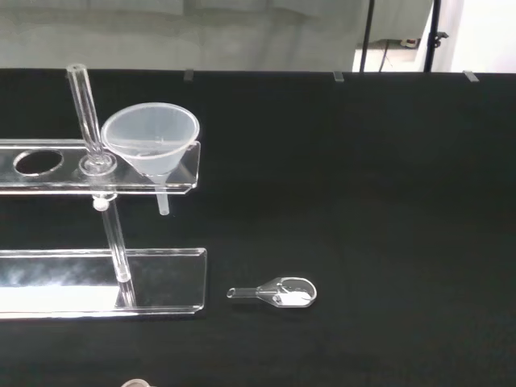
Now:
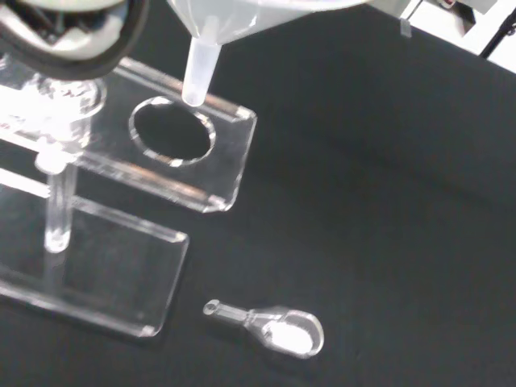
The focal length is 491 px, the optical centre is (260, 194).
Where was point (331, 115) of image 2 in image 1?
[293, 149]
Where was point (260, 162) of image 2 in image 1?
[246, 193]
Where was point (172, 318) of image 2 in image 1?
[209, 300]
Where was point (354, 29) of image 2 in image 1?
[297, 88]
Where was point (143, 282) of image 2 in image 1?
[184, 285]
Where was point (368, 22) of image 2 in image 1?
[306, 80]
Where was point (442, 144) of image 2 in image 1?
[385, 141]
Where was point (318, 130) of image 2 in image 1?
[284, 161]
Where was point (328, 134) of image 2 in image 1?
[293, 161]
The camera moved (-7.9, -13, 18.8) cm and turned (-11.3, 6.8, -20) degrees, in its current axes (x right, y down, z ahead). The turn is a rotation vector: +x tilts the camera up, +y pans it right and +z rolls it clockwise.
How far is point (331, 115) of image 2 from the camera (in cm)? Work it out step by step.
In image 1: (293, 149)
Lens distortion: small
Corrected for the turn = (293, 149) rotated by (11.3, -6.8, 20) degrees = (267, 55)
Parallax in x = 267 − 331 = -64 px
Pixels from centre = 267 − 260 = 7 px
Depth = (focal length × move right − pixels from centre × move ahead) ÷ parallax = (491 × (-7.9) − 7 × 18.8) ÷ (-64) = (-3878.9 − 131.6) ÷ (-64) = -4010.5 ÷ (-64) = 62.7 cm
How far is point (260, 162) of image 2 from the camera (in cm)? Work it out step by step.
In image 1: (246, 193)
Lens distortion: small
Corrected for the turn = (246, 193) rotated by (11.3, -6.8, 20) degrees = (206, 81)
Parallax in y = 81 − 162 = -81 px
Pixels from centre = 81 − 194 = -113 px
Depth = (focal length × move down − pixels from centre × move ahead) ÷ parallax = (491 × (-13) − (-113) × 18.8) ÷ (-81) = (-6383 − (-2124.4)) ÷ (-81) = -4258.6 ÷ (-81) = 52.6 cm
